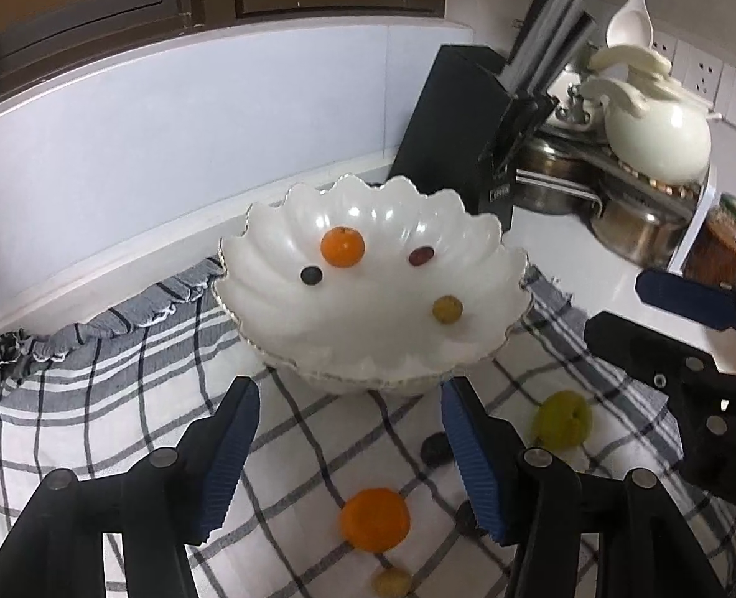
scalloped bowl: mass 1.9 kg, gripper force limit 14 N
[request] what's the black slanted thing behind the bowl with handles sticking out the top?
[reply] a knife block
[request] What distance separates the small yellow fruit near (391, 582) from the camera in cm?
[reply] About 18.7 centimetres
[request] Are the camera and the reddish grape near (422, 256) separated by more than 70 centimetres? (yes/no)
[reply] No
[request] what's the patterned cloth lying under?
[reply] the white bowl and some loose fruit
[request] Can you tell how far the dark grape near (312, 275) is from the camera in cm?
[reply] About 38.5 centimetres
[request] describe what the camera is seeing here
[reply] A kitchen counter with a checked cloth, a scalloped white bowl holding a few small fruits, more fruit in front of it, black gripper fingers at the edges, and a knife block and cookware behind.
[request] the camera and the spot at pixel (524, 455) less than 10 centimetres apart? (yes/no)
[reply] Yes
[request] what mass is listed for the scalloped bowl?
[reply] The scalloped bowl's mass is listed as 1.9 kg.
